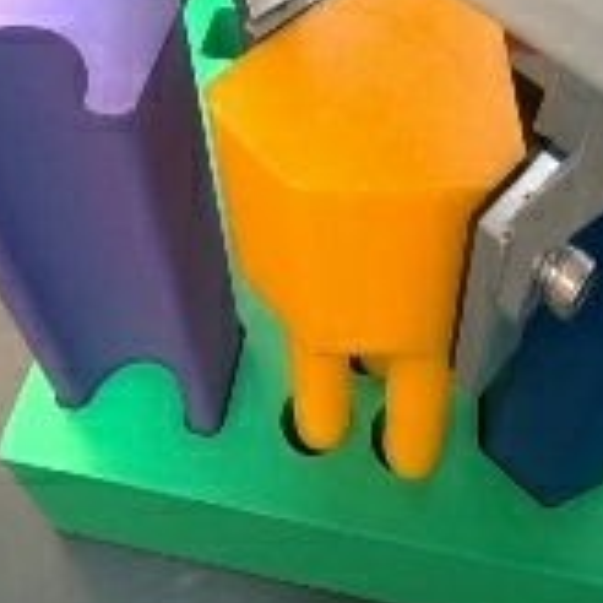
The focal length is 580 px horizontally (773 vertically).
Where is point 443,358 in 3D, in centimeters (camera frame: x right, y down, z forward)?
(3.8, 1.2, 15.1)

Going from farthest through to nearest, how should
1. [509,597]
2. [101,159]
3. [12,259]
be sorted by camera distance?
[509,597]
[12,259]
[101,159]

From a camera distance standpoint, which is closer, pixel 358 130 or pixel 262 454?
pixel 358 130

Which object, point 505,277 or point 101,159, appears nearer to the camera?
point 505,277

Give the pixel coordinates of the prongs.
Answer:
(413,409)

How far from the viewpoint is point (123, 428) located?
203 millimetres

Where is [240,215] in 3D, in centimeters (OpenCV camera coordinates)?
(-1.4, -1.5, 14.2)

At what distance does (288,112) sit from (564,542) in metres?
0.13

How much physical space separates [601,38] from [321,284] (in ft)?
0.24

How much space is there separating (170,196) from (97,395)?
0.09 metres

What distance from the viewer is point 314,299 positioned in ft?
0.44

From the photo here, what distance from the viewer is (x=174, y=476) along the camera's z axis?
0.634 feet

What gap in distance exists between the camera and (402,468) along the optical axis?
18.1 centimetres

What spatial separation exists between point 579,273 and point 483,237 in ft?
0.06

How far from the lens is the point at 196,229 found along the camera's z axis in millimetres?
165

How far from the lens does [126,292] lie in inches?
7.48

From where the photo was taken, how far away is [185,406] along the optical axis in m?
0.19

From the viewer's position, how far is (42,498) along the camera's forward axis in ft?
0.71
